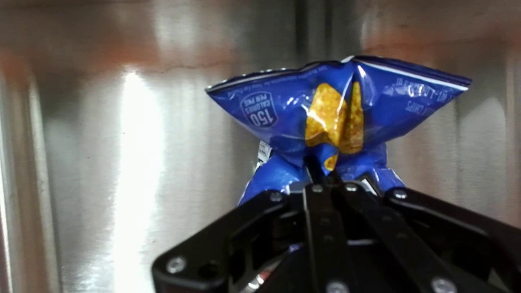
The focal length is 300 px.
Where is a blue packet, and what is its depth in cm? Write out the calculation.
Position in the image: (324, 109)
Edges: (334, 61), (349, 154)
Size in pixels = √((349 - 334)² + (154 - 61)²) = 94 px
Actual size ≈ 4.7 cm
Depth = focal length × actual size / size in pixels = 300 × 4.7 / 94 = 15.0 cm
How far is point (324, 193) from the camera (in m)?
0.12
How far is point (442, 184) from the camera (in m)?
0.20
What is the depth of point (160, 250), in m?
0.21
